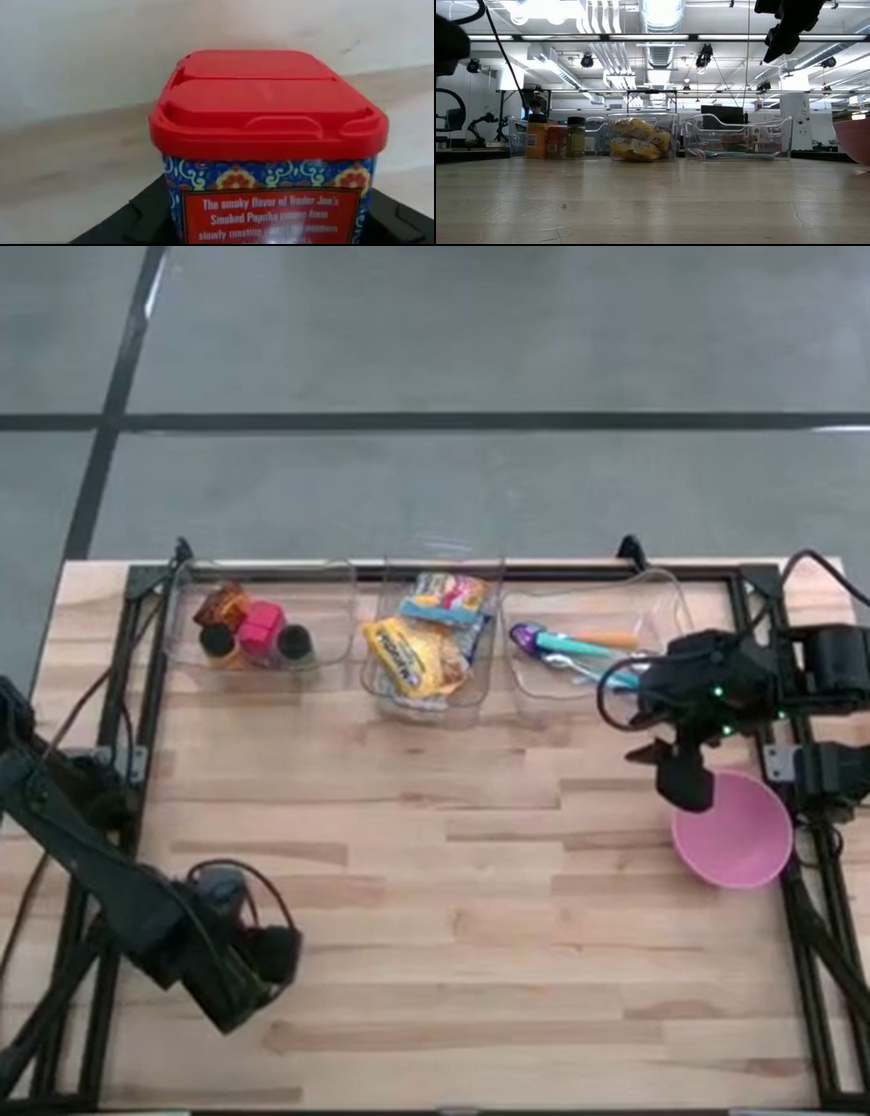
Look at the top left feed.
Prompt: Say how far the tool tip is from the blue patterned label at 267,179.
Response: 4.9 cm

